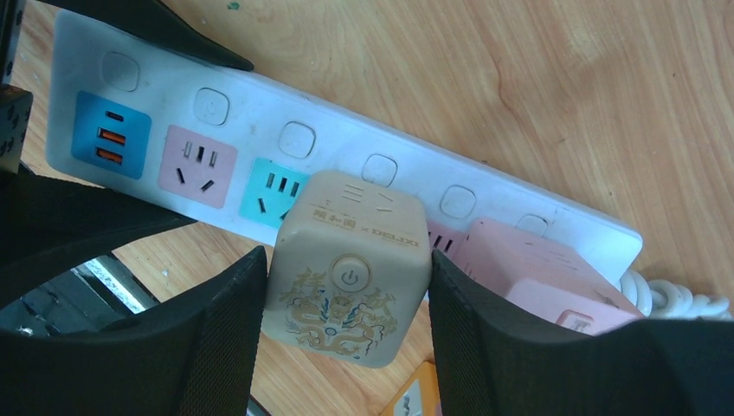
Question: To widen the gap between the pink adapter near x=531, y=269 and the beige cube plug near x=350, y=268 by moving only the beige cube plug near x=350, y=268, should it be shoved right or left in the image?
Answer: Left

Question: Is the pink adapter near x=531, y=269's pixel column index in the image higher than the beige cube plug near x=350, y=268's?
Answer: Yes

